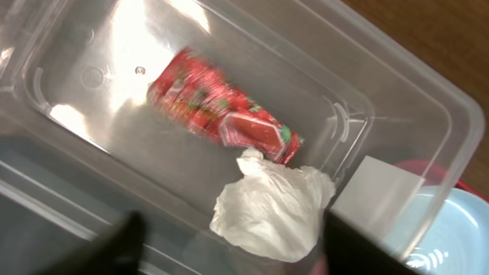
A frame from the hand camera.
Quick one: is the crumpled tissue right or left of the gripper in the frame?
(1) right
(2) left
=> (1)
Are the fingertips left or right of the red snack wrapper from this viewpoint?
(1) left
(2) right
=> (2)
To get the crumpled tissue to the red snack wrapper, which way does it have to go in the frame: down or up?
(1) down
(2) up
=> (2)
